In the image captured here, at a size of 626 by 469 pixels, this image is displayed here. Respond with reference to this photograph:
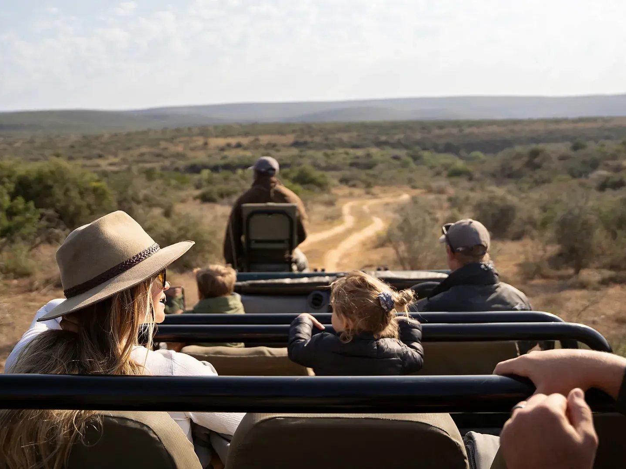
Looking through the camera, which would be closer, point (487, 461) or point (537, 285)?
point (487, 461)

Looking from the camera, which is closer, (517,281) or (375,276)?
(375,276)

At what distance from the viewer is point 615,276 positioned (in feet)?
33.1

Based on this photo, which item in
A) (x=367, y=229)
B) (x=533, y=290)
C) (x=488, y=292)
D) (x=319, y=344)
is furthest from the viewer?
(x=367, y=229)

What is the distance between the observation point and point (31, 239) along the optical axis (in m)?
11.5

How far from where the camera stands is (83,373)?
158cm

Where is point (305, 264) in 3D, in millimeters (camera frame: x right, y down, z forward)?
(-87, 360, 7485)

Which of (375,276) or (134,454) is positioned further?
(375,276)

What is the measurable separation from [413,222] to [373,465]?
36.1 feet

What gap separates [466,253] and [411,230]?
8445mm

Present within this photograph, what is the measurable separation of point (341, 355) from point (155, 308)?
70 centimetres

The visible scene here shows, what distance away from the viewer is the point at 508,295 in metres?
3.68

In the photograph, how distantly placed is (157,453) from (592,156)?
32.1 m

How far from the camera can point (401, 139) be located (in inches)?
2834

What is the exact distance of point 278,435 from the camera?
1.42 metres

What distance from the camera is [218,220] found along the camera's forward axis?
17021mm

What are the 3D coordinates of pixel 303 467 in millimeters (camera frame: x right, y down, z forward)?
(-23, 548, 1454)

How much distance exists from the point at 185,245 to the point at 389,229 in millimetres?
11246

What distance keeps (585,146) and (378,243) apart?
93.5 feet

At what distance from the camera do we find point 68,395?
128 cm

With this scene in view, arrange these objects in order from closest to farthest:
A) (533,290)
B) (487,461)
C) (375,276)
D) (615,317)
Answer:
1. (487,461)
2. (375,276)
3. (615,317)
4. (533,290)

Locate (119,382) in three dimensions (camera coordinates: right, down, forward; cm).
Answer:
(-40, 31, 129)

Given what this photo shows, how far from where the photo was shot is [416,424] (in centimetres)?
141
